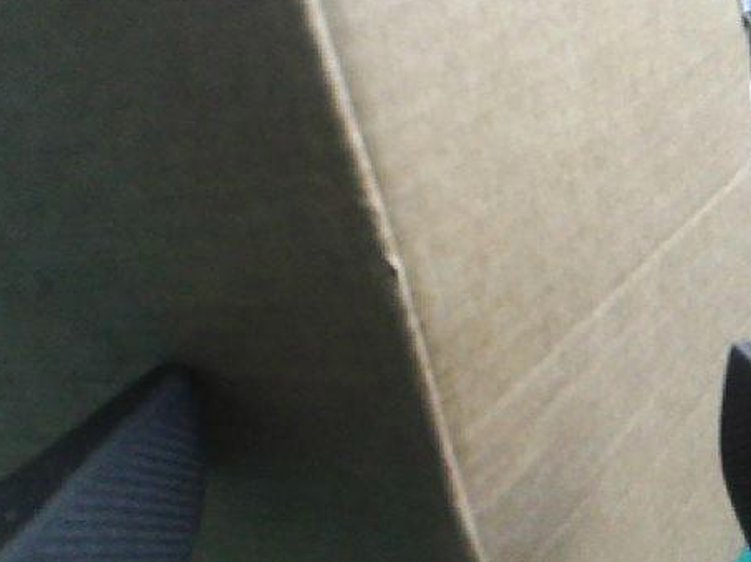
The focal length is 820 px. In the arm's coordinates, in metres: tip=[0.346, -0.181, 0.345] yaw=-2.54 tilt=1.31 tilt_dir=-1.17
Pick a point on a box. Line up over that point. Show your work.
Box: at (509, 174)
Spot straight below the gripper: (461, 414)
Error right in the image ~ -0.009 m (measured parallel to the ground, though from here the point appears right of the landing spot)
Error up in the image ~ 0.023 m
Image right, in the arm's axes = (cos(yaw), sin(yaw)) = (cos(-2.54), sin(-2.54)) = (-0.824, -0.566)
Image up, in the arm's axes = (-sin(yaw), cos(yaw)) = (0.566, -0.824)
Move = error right * image right + error up * image up = -0.009 * (-0.824, -0.566) + 0.023 * (0.566, -0.824) = (0.020, -0.014) m
New position = tip + move = (0.346, -0.181) + (0.020, -0.014) = (0.366, -0.195) m
Length of the move = sqrt(0.020**2 + (-0.014)**2) = 0.024 m
Lined up before moving (within 0.02 m)? 0.024 >= 0.02, so no
